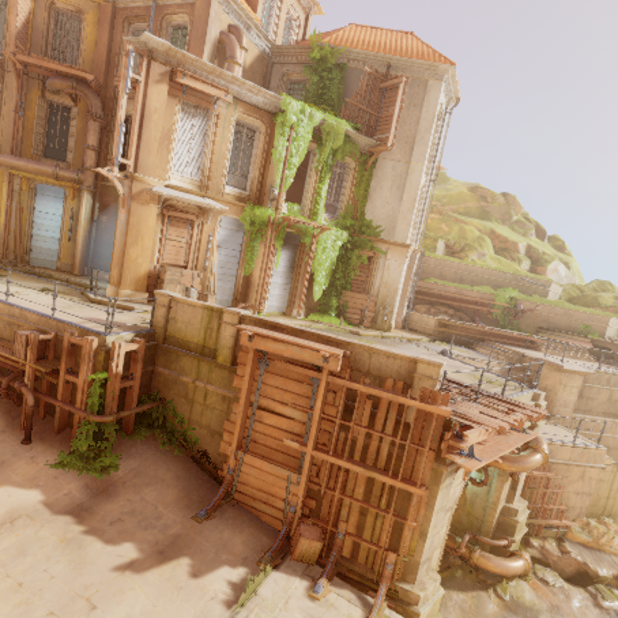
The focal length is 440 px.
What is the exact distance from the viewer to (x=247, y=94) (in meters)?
17.6

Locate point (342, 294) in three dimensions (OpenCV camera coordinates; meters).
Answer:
(1.71, -0.68, 22.46)

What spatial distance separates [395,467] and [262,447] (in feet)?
11.2

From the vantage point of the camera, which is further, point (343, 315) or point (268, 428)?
point (343, 315)

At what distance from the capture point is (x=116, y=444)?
37.2 ft

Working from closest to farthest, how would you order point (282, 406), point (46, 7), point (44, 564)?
point (44, 564) < point (282, 406) < point (46, 7)

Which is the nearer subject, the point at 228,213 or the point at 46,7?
the point at 228,213

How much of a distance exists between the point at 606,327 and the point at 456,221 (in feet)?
46.8

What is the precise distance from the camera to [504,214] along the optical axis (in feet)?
127

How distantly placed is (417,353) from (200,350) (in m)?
9.86

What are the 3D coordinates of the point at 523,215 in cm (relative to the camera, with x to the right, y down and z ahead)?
(2036, -874, 4235)

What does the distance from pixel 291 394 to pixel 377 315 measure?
12466 millimetres

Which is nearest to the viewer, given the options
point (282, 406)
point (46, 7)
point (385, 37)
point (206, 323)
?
point (282, 406)

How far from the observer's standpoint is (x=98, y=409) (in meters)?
10.9

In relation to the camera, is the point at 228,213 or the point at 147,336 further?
the point at 228,213

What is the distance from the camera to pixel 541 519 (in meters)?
16.2

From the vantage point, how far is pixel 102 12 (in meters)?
20.2

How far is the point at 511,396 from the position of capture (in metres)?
13.1

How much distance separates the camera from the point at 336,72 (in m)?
21.5

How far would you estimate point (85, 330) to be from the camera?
36.6 feet

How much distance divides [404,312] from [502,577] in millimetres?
14227

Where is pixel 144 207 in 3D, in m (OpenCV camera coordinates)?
(-5.97, -3.65, 15.91)

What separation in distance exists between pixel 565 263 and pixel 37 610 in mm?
41435
